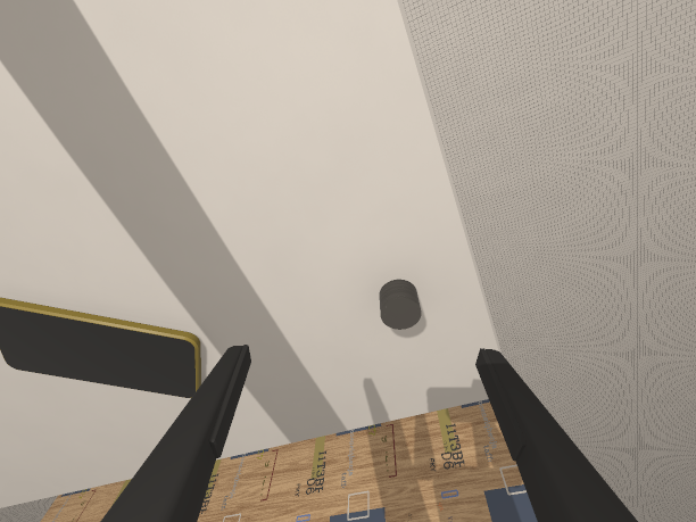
Depth to the phone @ 96,348, please. I need it in inches. Digits only. 10.9
What is the depth value of the surface at 588,306? I need it in inches. Digits only. 39.5
Compute the norm of the vector from the cylinder @ 399,305 to the phone @ 96,348. I need it in inches. Digits only. 9.6
Of the two, the cylinder @ 399,305 and the surface at 432,337, which one is farther back? surface at 432,337
What's the camera's distance to the surface at 274,210? I need it in inches. Digits only. 8.4
please estimate depth for the surface at 487,280
I need it in inches. Digits only. 38.1
I want to know how far the surface at 589,106 is from the camera. I need it in inches. Digits only. 28.3
Which is the more distant of the surface at 551,299 and the surface at 278,124? surface at 551,299
